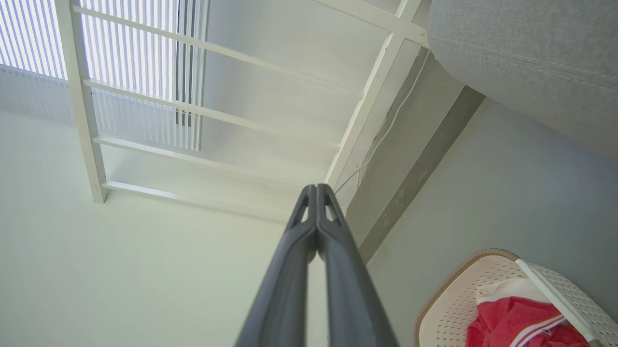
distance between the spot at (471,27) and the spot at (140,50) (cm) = 83.0
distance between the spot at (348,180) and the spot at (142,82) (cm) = 86.4
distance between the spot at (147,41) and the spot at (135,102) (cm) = 27.7
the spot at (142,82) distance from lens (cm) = 73.0
